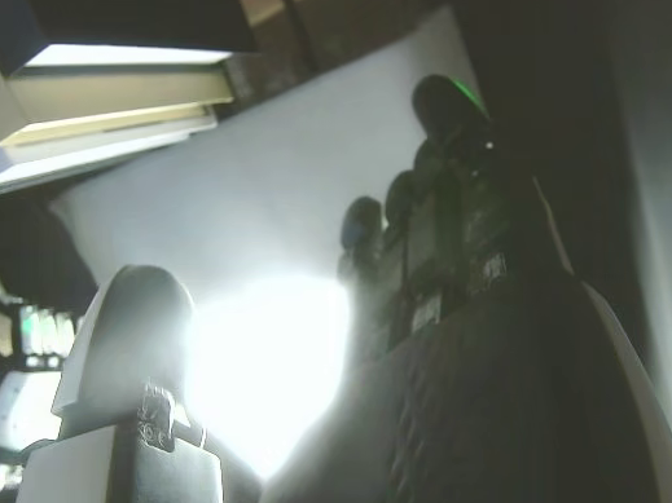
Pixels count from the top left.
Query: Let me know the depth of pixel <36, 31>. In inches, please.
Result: roughly 6.7 in
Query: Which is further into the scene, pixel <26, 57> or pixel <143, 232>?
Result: pixel <143, 232>
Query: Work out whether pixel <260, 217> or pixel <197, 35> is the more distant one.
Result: pixel <260, 217>
